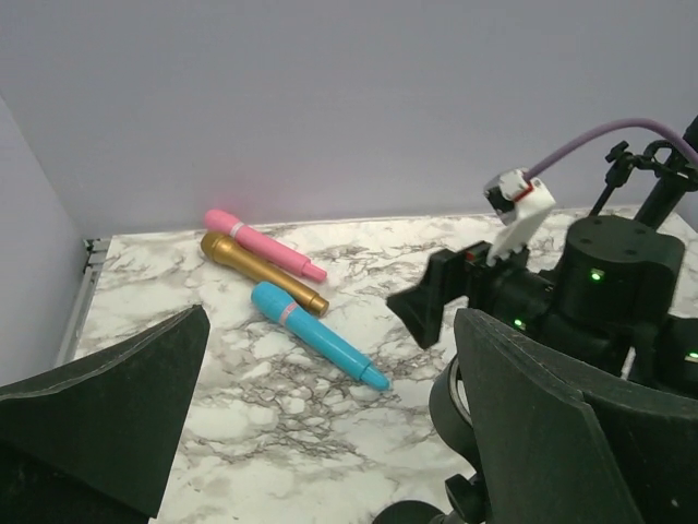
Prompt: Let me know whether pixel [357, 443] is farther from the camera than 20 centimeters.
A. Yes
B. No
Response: A. Yes

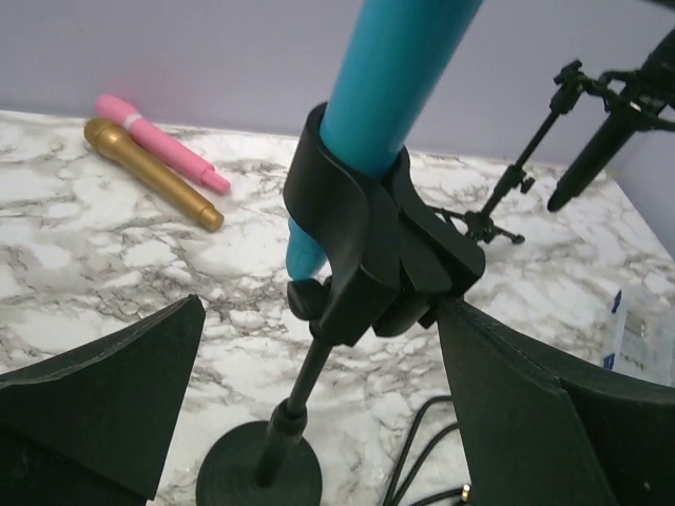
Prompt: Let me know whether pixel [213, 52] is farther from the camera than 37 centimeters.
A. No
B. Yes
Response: B. Yes

